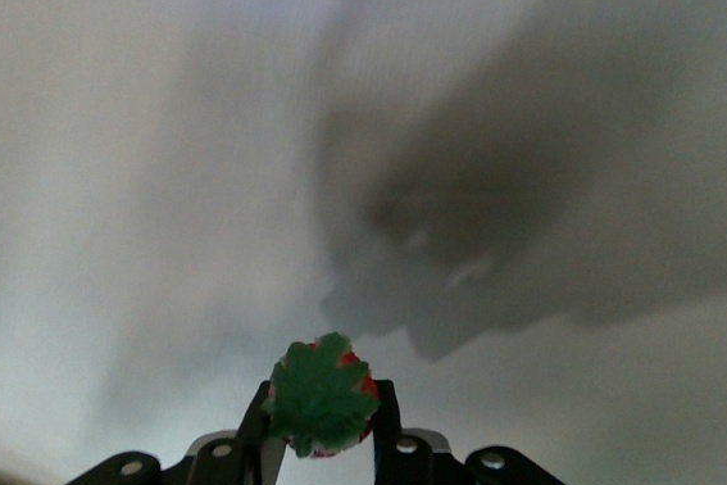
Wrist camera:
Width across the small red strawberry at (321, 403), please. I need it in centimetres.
Something like 3.0 centimetres.
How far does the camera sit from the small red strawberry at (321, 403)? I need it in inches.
Estimated at 5.2 inches.
